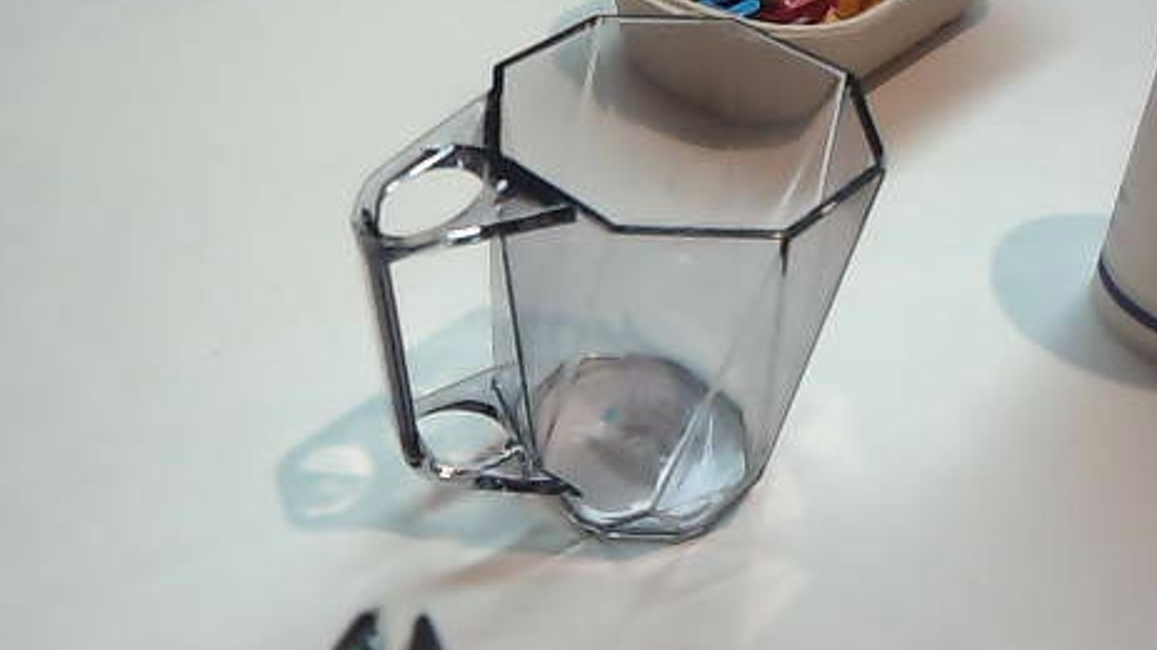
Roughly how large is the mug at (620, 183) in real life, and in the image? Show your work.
Physical span: about 11.6 cm
Opposite edges: (498, 488), (688, 17)
Span in the image = sqrt((688 - 498)^2 + (488 - 17)^2) = 508 px
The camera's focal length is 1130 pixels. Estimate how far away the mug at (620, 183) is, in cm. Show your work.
Distance = focal length * physical span / span in the image = 1130 * 11.6 / 508 = 25.8 cm
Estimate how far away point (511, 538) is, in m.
0.270
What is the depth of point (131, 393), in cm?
30.4
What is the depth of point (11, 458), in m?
0.287
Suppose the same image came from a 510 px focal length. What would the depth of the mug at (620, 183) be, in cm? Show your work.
Distance = focal length * physical span / span in the image = 510 * 11.6 / 508 = 11.6 cm
